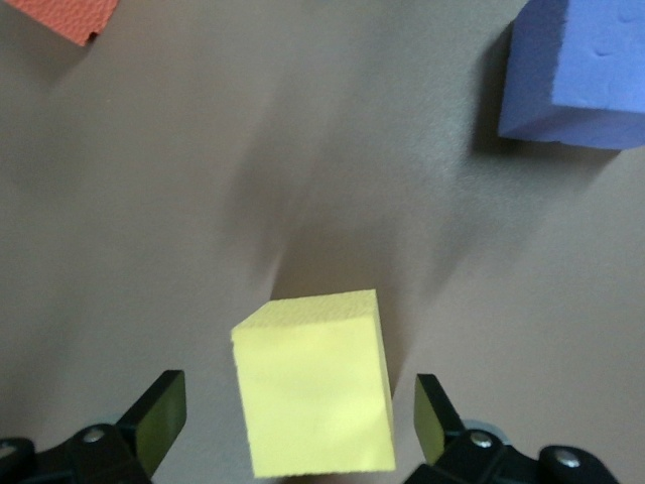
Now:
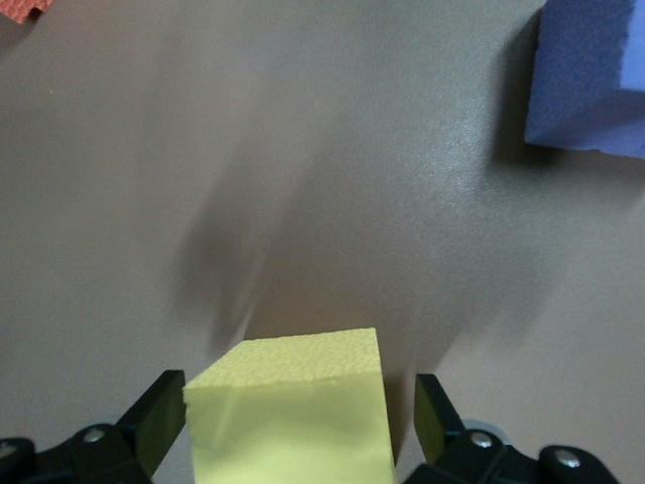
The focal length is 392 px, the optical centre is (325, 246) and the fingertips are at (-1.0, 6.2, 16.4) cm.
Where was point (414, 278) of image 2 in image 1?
[406, 249]
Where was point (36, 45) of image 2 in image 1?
[94, 63]
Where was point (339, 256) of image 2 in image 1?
[345, 232]
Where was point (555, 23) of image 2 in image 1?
[521, 39]
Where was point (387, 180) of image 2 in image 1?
[384, 170]
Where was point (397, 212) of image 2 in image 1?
[392, 195]
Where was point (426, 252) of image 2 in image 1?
[416, 228]
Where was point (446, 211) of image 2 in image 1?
[433, 194]
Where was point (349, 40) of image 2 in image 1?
[351, 52]
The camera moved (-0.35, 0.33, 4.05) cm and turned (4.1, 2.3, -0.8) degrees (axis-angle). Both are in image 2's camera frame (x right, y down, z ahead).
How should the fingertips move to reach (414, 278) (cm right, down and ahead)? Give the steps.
Match in image 1: (406, 249)
Lens distortion: small
Corrected for the turn = (406, 249) rotated by (-4.1, -2.3, 0.8) degrees = (390, 278)
Parallax in x = 390 - 414 = -24 px
Pixels from centre = 390 - 325 = 65 px
Depth = (focal length × move right - pixels from centre × move ahead) / parallax = (392 × (-0.35) - 65 × 4.05) / (-24) = (-137.2 - 263.25) / (-24) = -400.45 / (-24) = 16.7 cm
Right of the camera = (x - centre x) × depth / focal length = (414 - 325) × 16.7 / 392 = 3.8 cm
Down from the camera = (y - centre y) × depth / focal length = (278 - 246) × 16.7 / 392 = 1.4 cm
Offset = (right, down, depth) - fingertips = (3.8, 1.4, 16.7) - (-1.0, 6.2, 16.4) = (4.8, -4.8, 0.3) cm
Would closing now pinch that exact spot? no
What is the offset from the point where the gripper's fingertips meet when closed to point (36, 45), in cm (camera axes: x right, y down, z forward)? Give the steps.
Match in image 1: (94, 63)
Lens distortion: small
Corrected for the turn = (94, 63) rotated by (-4.1, -2.3, 0.8) degrees = (82, 89)
Parallax in x = 82 - 36 = 46 px
Pixels from centre = 82 - 325 = -243 px
Depth = (focal length × move right - pixels from centre × move ahead) / parallax = (392 × (-0.35) - (-243) × 4.05) / 46 = (-137.2 - (-984.15)) / 46 = 846.95 / 46 = 18.4 cm
Right of the camera = (x - centre x) × depth / focal length = (36 - 325) × 18.4 / 392 = -13.6 cm
Down from the camera = (y - centre y) × depth / focal length = (45 - 246) × 18.4 / 392 = -9.4 cm
Offset = (right, down, depth) - fingertips = (-13.6, -9.4, 18.4) - (-1.0, 6.2, 16.4) = (-12.6, -15.6, 2.0) cm
Would closing now pinch that exact spot? no
